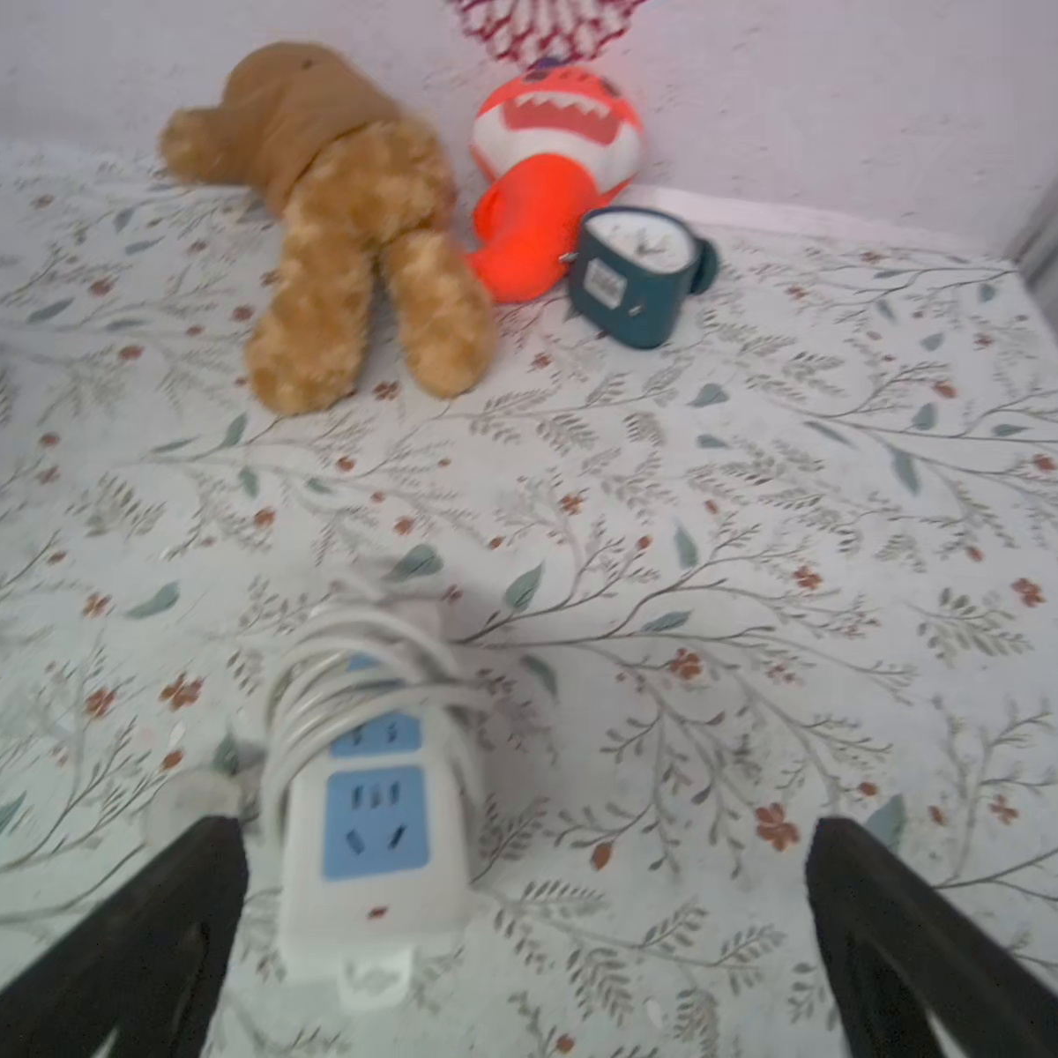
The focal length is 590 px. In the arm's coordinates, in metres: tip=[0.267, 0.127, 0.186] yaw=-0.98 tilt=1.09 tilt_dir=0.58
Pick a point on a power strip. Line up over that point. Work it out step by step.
Power strip: pixel (369, 825)
Going straight down, the gripper lands at: (519, 929)
Error right in the image ~ -0.052 m
Error up in the image ~ 0.024 m
Image right, in the arm's axes = (cos(yaw), sin(yaw)) = (cos(-0.98), sin(-0.98)) = (0.557, -0.830)
Image up, in the arm's axes = (-sin(yaw), cos(yaw)) = (0.830, 0.557)
Move = error right * image right + error up * image up = -0.052 * (0.557, -0.830) + 0.024 * (0.830, 0.557) = (-0.009, 0.057) m
New position = tip + move = (0.267, 0.127) + (-0.009, 0.057) = (0.258, 0.184) m
Distance to move = sqrt((-0.009)**2 + 0.057**2) = 0.058 m
Lined up already (within 0.02 m)? 0.058 >= 0.02, so no
